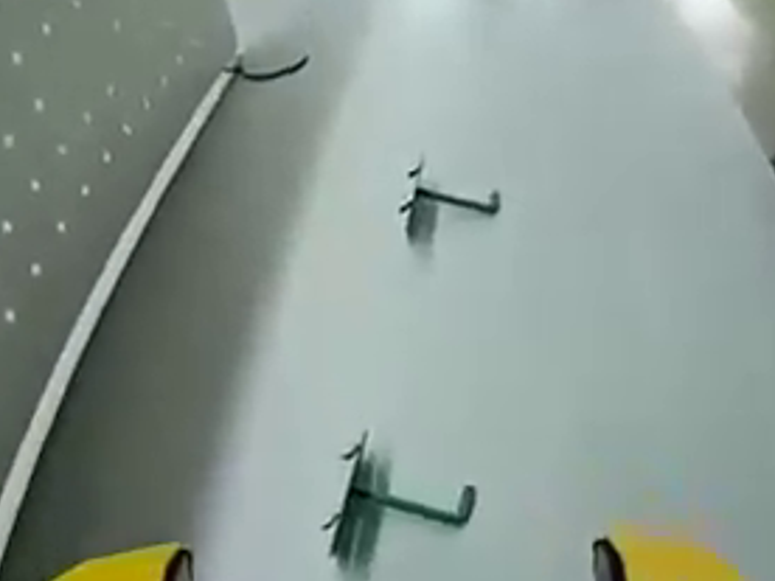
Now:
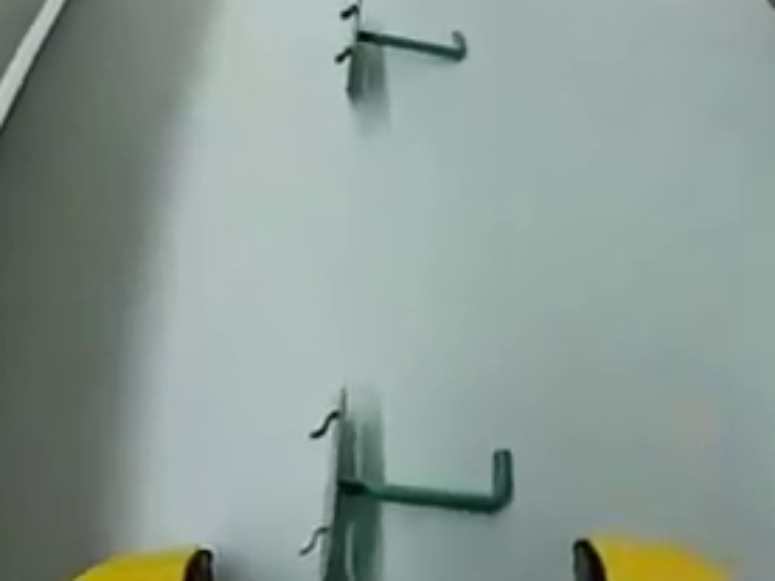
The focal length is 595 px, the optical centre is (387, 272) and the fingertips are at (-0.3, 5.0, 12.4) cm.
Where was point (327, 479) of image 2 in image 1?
[346, 486]
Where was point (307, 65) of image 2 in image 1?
[382, 209]
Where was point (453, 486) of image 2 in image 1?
[432, 504]
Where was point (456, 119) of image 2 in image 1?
[485, 259]
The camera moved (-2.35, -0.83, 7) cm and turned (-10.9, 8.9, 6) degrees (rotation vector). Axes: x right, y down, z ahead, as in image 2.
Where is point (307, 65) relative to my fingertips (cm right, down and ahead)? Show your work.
Match in image 1: (382, 209)
Lens distortion: too large to triangulate
Depth ≈ 20.6 cm
Right of the camera ≈ -2.9 cm
Down from the camera ≈ -7.5 cm
Offset = (right, down, depth) - fingertips = (-2.9, -7.5, 20.6) - (-0.3, 5.0, 12.4) = (-2.6, -12.5, 8.2) cm
If I closed now, would that point be between the fingertips? no
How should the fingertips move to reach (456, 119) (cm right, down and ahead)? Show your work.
Match in image 1: (485, 259)
Lens distortion: small
Corrected for the turn = (485, 259) rotated by (10.9, -8.9, -6) degrees = (385, 139)
Parallax in x = 385 - 456 = -71 px
Pixels from centre = 385 - 387 = -2 px
Depth = (focal length · move right - pixels from centre · move ahead) / parallax = (595 · (-2.35) - (-2) · 7) / (-71) = (-1398.25 - (-14)) / (-71) = -1384.25 / (-71) = 19.5 cm
Right of the camera ≈ 2.3 cm
Down from the camera ≈ -5.2 cm
Offset = (right, down, depth) - fingertips = (2.3, -5.2, 19.5) - (-0.3, 5.0, 12.4) = (2.6, -10.2, 7.1) cm
If I closed now, would that point be between the fingertips? no
